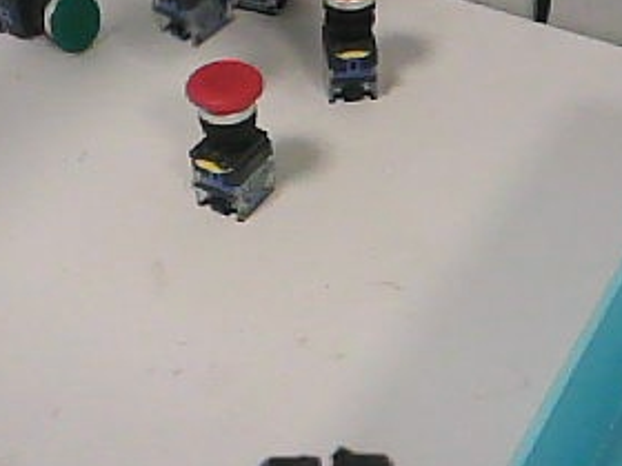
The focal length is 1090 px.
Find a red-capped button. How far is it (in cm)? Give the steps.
Pixel: (223, 87)
Edges: (187, 87), (263, 87)
Size in the image = 263 - 187 = 76 px
True size ≈ 3.7 cm
Distance = focal length · true size / size in the image = 1090 · 3.7 / 76 = 53.1 cm
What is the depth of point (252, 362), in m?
0.513
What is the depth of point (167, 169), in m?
0.612
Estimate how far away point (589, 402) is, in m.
0.407
